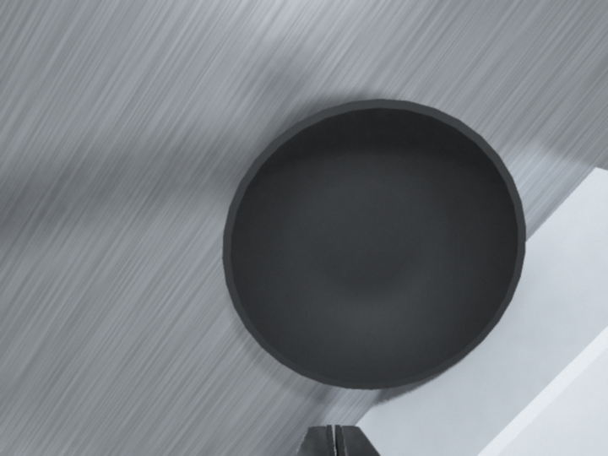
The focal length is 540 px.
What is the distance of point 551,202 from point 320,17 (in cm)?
12.4

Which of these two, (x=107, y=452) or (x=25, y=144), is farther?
(x=107, y=452)

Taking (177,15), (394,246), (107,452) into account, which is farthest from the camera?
(107,452)

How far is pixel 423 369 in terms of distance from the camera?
214 mm

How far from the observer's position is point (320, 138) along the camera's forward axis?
0.201m

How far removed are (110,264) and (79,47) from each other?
0.088 metres

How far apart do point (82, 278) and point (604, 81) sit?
9.08 inches

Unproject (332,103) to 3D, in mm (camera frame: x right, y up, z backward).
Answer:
(11, 50, -215)

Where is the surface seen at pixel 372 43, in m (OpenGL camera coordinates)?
(0.027, 0.072, -0.210)

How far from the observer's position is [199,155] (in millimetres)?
218

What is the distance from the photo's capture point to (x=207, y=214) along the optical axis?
225 millimetres

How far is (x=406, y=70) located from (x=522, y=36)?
47 millimetres

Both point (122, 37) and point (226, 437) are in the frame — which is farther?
point (226, 437)

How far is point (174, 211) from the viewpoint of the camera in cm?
22.4

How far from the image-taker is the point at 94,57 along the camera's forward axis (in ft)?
0.678

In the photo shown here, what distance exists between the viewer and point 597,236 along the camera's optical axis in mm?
198

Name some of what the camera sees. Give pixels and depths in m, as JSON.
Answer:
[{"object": "bowl", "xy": [374, 244], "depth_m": 0.227}]

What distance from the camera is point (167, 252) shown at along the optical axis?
22.9 cm
